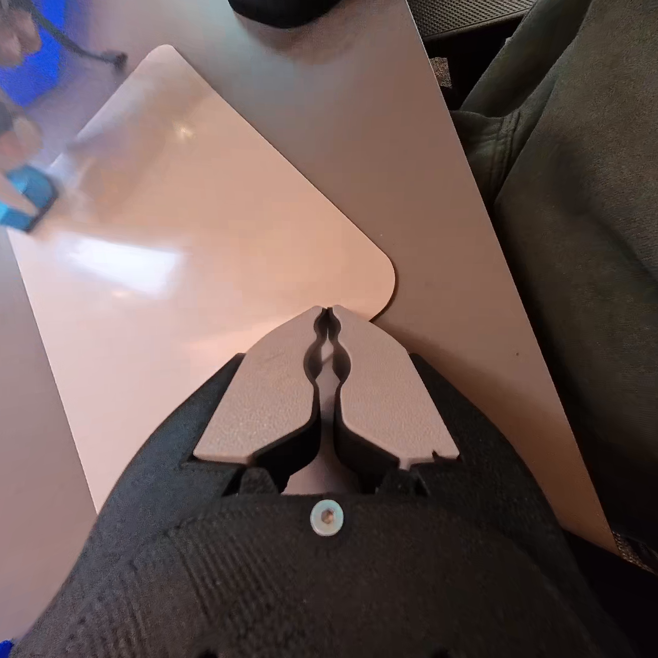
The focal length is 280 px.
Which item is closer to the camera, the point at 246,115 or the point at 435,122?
the point at 435,122

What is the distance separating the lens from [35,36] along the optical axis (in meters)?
0.192

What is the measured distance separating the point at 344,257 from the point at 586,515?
0.150 meters

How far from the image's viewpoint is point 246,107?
0.200m

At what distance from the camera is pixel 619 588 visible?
8.9 centimetres

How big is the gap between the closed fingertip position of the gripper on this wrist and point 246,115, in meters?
0.165

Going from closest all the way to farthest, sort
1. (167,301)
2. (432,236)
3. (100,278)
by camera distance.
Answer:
(432,236) → (167,301) → (100,278)

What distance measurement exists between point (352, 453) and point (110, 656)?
51mm

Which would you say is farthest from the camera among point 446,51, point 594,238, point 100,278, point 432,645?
point 446,51

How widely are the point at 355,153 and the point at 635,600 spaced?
22.1 centimetres

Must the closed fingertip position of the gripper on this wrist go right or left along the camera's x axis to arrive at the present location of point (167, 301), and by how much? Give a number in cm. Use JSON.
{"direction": "left", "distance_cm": 10.9}

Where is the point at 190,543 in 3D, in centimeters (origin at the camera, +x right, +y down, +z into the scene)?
(-2.3, 3.6, 4.6)

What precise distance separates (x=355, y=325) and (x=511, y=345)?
7.1 centimetres

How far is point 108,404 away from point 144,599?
0.620ft

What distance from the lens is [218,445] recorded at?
2.60 inches

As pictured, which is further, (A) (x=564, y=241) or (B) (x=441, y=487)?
(A) (x=564, y=241)

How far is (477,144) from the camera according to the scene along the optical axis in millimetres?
158

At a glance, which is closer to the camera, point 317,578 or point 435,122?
point 317,578

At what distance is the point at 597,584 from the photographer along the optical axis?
0.295ft

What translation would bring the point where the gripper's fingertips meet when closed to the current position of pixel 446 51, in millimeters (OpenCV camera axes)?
(110, -251, 114)

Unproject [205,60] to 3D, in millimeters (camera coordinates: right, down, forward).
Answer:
(-100, -218, 224)

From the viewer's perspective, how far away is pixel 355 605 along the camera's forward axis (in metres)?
0.040

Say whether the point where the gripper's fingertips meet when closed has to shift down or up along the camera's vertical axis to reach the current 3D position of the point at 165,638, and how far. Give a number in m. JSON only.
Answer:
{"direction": "down", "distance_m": 0.051}

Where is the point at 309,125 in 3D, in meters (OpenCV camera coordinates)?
(-0.013, -0.133, 0.180)

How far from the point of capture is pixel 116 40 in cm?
27.3

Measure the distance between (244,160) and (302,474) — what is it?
20.2 cm

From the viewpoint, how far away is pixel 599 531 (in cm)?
10.2
